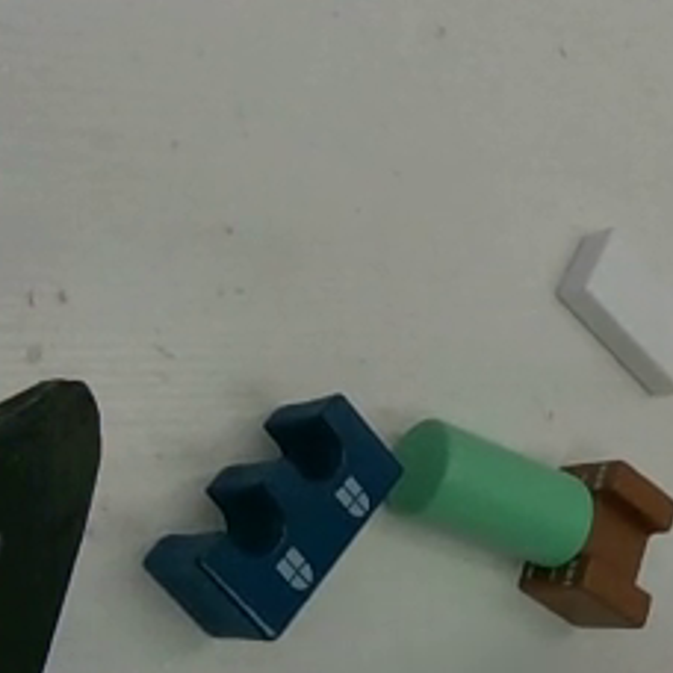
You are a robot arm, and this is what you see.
Prompt: Would it be false to say the white block at <609, 290> is to the left of the blue block at <293, 512> from the camera's view?
Response: yes

Prompt: After rotating this photo by 180 degrees, is the brown block at <597, 588> to the left or right of the blue block at <293, 512>?
Response: left

Prompt: In a mirrored, selfie-style preview of this shot, which way from the green cylinder at <470, 485> is the brown block at <597, 588>: right or left?
Response: left

Prompt: Suppose the white block at <609, 290> gets nudged to the right in the picture; would it end up more centred?
Response: no

